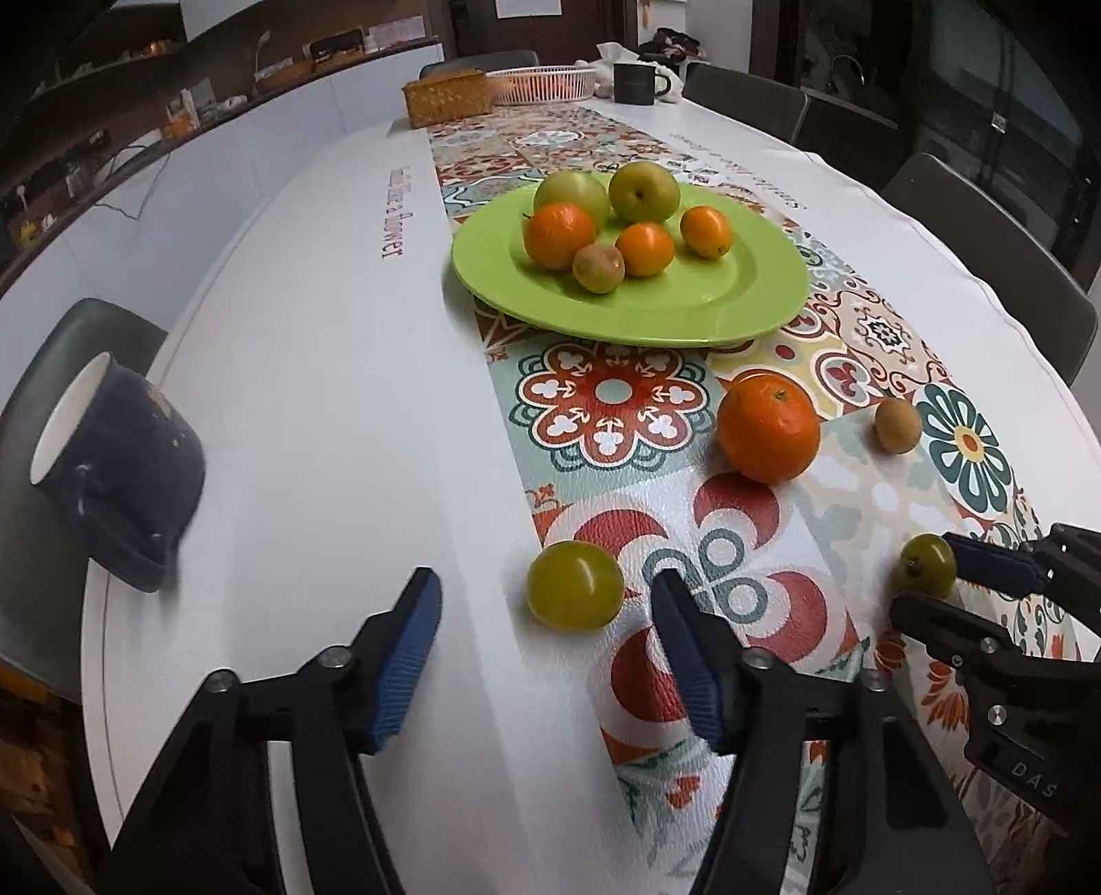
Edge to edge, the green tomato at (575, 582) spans 2.8 centimetres.
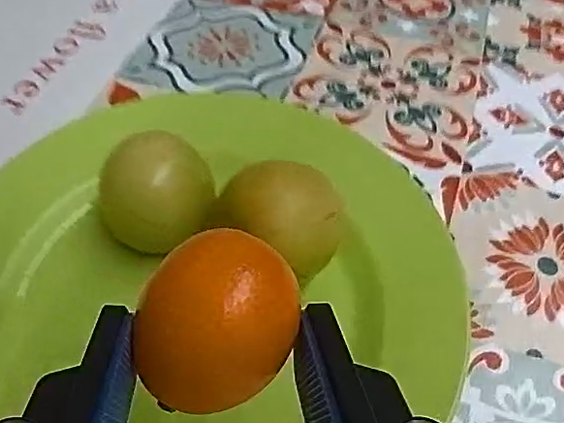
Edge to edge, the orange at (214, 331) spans 2.9 centimetres.
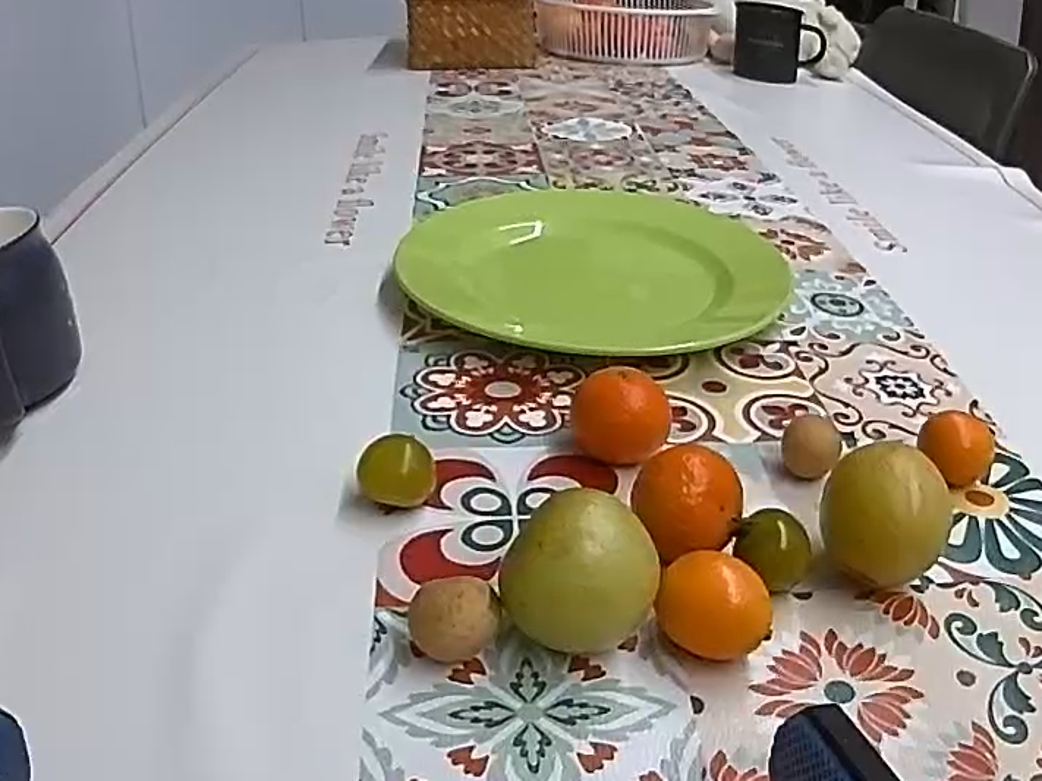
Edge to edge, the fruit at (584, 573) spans 4.4 centimetres.
